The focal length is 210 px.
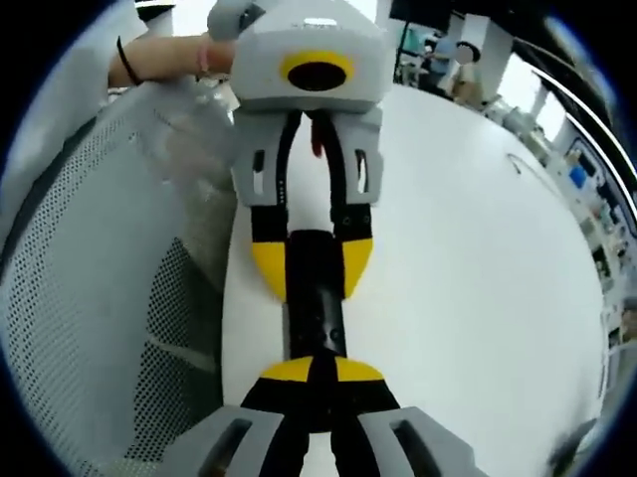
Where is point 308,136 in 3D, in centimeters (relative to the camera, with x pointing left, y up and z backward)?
(1.6, 17.4, -27.0)

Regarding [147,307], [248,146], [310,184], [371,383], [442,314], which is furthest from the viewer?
[310,184]

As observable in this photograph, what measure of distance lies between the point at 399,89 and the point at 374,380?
2.570ft

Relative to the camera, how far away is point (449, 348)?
5.63 inches

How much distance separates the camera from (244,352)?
0.442ft

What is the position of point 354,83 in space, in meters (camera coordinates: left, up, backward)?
(-0.015, 0.076, -0.068)

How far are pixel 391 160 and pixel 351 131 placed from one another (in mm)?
181

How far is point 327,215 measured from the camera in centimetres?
19.9

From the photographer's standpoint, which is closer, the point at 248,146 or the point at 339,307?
the point at 248,146

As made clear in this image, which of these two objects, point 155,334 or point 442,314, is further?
point 442,314

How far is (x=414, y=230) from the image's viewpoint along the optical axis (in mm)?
199

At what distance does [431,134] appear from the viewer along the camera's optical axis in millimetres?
328

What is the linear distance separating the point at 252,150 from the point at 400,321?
6.30 inches

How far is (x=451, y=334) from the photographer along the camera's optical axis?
14.9cm

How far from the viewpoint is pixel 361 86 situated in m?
0.070

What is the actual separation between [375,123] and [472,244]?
18.3cm

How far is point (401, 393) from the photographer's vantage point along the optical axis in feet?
0.413
